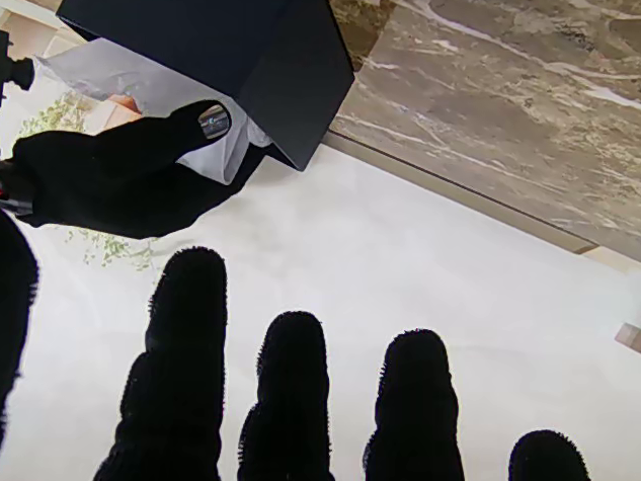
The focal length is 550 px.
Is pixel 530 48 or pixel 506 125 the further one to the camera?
pixel 506 125

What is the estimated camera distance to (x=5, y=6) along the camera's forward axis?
817 millimetres

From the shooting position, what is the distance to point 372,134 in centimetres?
50.8

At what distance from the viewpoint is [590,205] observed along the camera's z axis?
0.406 meters

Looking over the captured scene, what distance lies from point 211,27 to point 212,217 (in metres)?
0.438

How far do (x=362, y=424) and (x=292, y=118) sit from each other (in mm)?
372

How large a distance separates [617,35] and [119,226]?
251 millimetres

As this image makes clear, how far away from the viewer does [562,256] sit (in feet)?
1.876

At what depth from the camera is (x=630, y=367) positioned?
53.1 cm

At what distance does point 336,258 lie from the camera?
2.085 ft

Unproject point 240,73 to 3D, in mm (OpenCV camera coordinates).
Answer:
(-42, -84, 285)

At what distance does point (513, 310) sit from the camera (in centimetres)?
57.3

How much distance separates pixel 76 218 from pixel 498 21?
23.2 cm

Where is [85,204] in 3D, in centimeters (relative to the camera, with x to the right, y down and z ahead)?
(-13.3, -2.1, 29.9)

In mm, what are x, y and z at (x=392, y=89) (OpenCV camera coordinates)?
(45, -98, 383)

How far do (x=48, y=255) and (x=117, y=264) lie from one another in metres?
0.125

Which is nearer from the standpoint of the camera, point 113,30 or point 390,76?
point 113,30

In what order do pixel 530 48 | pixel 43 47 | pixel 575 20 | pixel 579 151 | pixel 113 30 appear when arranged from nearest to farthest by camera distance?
1. pixel 575 20
2. pixel 530 48
3. pixel 113 30
4. pixel 579 151
5. pixel 43 47

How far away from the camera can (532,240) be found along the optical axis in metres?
0.583

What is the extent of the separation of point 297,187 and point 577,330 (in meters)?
0.326

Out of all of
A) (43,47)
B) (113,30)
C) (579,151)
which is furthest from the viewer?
(43,47)

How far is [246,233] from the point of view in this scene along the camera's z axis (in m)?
0.673
